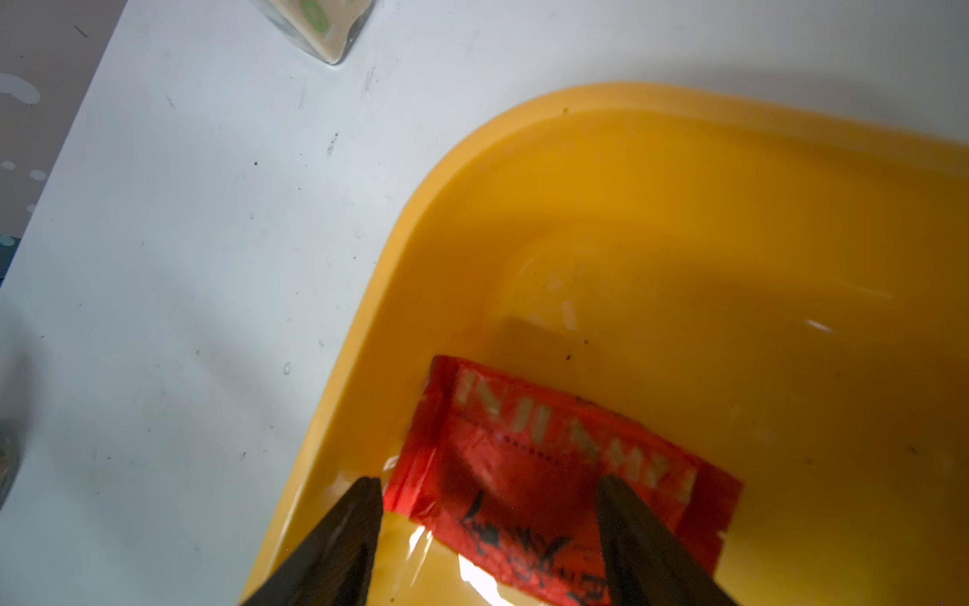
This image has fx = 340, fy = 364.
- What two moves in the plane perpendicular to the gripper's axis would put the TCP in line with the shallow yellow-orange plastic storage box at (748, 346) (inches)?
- You'd move 3.2 inches right and 1.1 inches up.
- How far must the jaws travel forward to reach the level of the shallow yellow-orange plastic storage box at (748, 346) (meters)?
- 0.028 meters ahead.
